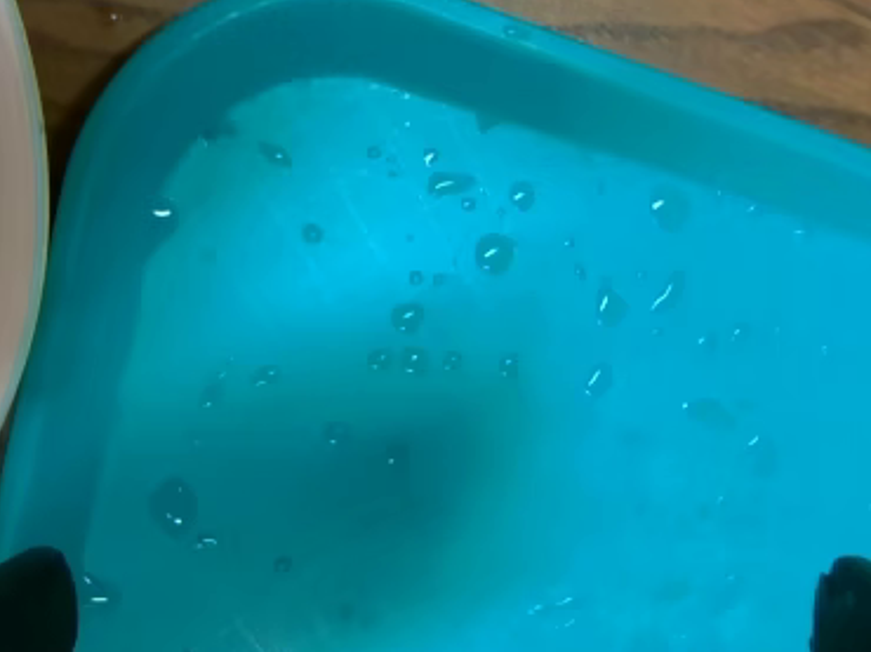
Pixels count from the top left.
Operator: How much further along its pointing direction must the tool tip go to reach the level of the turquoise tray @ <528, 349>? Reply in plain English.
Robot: Depth-wise, along the approach, the turquoise tray @ <528, 349> lies in front of the fingers by 3.0 in.
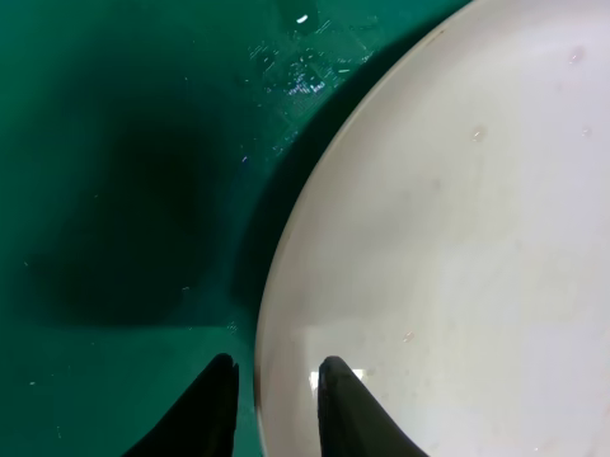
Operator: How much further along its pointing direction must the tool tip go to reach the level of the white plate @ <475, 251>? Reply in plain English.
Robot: Depth-wise, along the approach, the white plate @ <475, 251> lies in front of the fingers by 1.0 in.
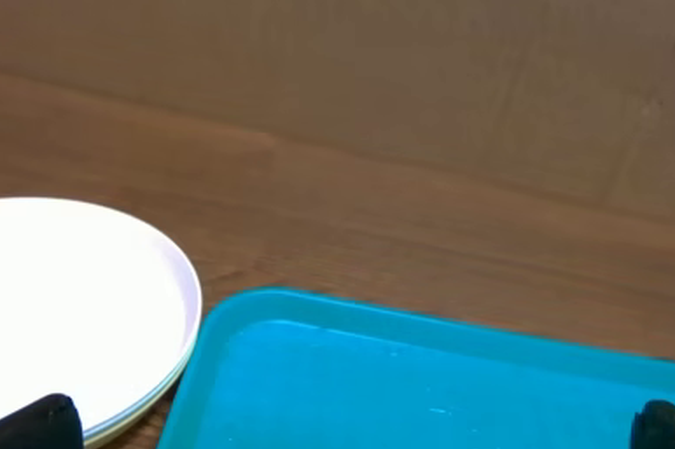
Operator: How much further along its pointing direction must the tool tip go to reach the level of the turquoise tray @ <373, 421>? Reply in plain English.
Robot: Depth-wise, along the approach, the turquoise tray @ <373, 421> lies in front of the fingers by 6.1 in.
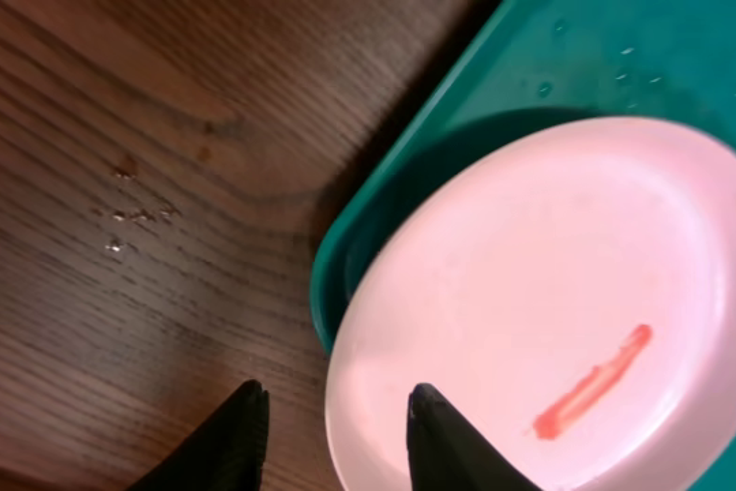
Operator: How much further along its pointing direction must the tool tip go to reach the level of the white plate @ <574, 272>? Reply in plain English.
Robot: Depth-wise, along the approach, the white plate @ <574, 272> lies in front of the fingers by 3.0 in.
